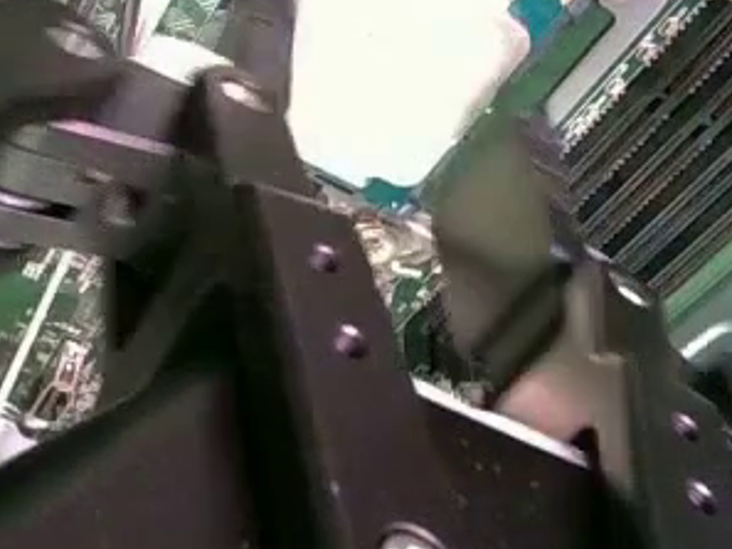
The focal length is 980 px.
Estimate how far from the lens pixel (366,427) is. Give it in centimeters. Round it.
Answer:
7 centimeters.
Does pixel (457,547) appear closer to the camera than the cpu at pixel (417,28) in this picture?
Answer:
Yep.
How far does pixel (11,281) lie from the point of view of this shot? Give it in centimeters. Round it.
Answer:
21 centimeters.
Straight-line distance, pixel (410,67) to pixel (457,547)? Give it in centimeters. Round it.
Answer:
11 centimeters.
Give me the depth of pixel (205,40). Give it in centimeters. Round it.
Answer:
16 centimeters.
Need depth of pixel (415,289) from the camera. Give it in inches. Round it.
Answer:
8 inches.
